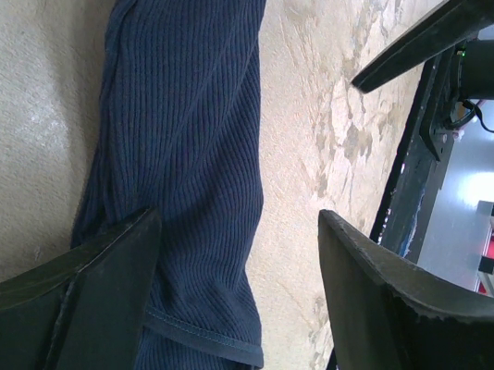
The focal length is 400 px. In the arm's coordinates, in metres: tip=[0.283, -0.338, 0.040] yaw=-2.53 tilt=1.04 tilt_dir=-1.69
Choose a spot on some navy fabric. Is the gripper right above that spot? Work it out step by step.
Navy fabric: pixel (177, 157)
Where the gripper would land: (217, 210)
Gap right in the image: about -0.015 m
Gap up in the image: about 0.022 m
Image right, in the arm's axes = (cos(yaw), sin(yaw)) = (cos(-2.53), sin(-2.53)) = (-0.819, -0.574)
Image up, in the arm's axes = (-sin(yaw), cos(yaw)) = (0.574, -0.819)
Move = gap right * image right + gap up * image up = -0.015 * (-0.819, -0.574) + 0.022 * (0.574, -0.819) = (0.025, -0.009) m
New position = tip + move = (0.283, -0.338) + (0.025, -0.009) = (0.308, -0.347) m
Length of the move = sqrt(0.025^2 + (-0.009)^2) = 0.027 m
Lined up (within 0.02 m)? 0.027 >= 0.02, so no
